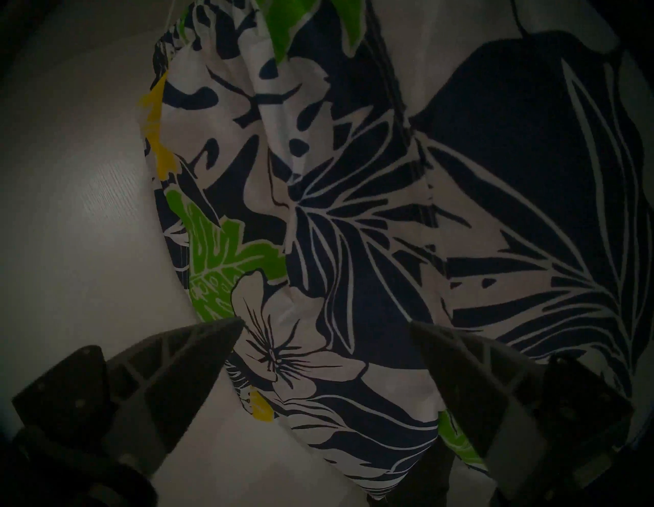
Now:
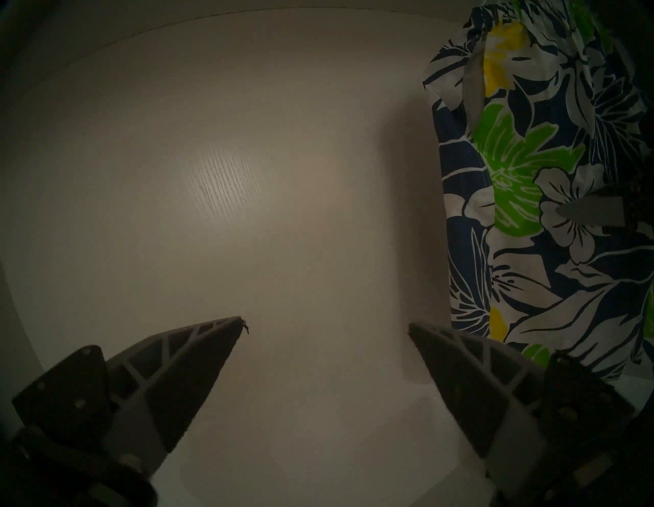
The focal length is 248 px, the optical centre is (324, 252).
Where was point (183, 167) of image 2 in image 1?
out of view
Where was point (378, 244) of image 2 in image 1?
hidden
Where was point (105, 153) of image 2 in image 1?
out of view
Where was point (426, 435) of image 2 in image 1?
[291, 492]
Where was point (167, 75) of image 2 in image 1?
out of view
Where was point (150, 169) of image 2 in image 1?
out of view
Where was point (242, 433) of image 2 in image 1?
out of view
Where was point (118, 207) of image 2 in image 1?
out of view
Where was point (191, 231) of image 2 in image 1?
out of view
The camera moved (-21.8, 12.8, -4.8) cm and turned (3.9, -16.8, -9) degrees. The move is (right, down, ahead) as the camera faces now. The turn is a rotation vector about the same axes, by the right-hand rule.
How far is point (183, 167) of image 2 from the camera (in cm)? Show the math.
Match in image 1: out of view, so can't triangulate
Depth by eye ≈ 26.8 cm
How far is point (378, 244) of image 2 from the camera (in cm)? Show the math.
Match in image 1: hidden, so can't triangulate
Depth by eye ≈ 36.6 cm
